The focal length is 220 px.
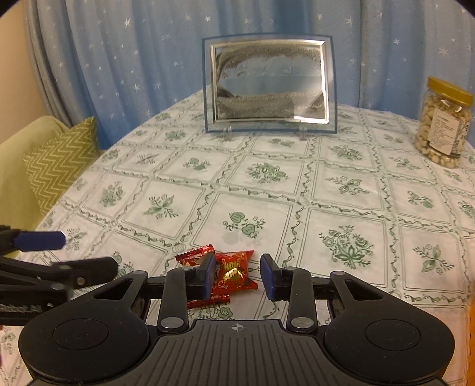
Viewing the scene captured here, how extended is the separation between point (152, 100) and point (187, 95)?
0.152m

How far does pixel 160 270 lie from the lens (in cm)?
18.7

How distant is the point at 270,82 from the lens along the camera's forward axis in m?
0.311

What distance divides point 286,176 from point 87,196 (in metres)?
0.292

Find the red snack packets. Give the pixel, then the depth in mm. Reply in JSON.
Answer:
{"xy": [229, 273], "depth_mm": 159}

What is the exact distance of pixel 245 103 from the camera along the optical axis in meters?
0.331

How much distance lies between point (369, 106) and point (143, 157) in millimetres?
549

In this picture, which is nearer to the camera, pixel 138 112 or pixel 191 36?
pixel 191 36

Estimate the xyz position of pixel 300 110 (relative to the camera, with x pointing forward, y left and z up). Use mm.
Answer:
(319, -102, 149)

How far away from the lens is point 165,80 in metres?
0.649

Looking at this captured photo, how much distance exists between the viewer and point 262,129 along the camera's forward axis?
34.4cm

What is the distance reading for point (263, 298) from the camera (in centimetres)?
15.9

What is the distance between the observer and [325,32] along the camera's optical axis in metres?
0.368

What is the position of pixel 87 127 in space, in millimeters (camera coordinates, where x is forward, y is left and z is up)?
(679, 570, 298)

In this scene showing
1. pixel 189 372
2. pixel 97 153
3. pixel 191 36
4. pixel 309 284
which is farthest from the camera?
pixel 97 153

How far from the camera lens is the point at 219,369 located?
0.134 feet

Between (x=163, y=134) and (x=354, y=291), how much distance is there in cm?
41.5

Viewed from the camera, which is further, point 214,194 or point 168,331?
point 214,194
